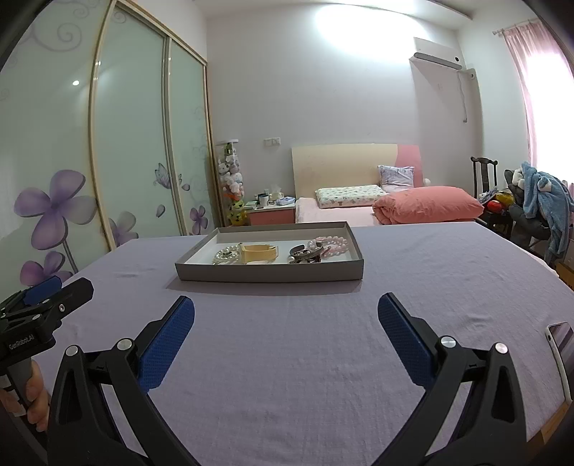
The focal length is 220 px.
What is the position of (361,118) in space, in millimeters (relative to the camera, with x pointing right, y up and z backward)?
(815, 1254, -2091)

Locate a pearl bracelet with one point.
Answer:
(225, 255)

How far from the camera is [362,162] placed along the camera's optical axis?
218.2cm

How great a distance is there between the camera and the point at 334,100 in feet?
6.74

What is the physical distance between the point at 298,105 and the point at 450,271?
7.559 feet

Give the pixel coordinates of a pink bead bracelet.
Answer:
(332, 246)

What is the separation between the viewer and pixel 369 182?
7.317 feet

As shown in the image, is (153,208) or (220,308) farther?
(153,208)

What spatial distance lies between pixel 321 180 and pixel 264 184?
622 millimetres

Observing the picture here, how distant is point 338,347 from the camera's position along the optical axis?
0.687ft

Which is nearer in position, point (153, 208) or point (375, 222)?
point (153, 208)

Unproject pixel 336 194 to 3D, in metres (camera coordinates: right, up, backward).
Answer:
(0.461, 0.350, -1.979)

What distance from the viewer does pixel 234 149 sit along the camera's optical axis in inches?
85.60

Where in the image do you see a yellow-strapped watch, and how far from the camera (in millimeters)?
(259,253), 402 millimeters

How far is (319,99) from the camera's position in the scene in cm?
206.0

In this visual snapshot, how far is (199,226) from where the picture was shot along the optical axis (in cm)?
197.5

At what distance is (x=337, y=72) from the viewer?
1.94 meters

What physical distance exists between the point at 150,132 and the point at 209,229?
1185 mm

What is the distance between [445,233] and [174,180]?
1.73 meters

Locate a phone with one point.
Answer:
(558, 348)

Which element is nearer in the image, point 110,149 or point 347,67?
point 110,149

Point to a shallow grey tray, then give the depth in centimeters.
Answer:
(269, 274), 34.0 centimeters
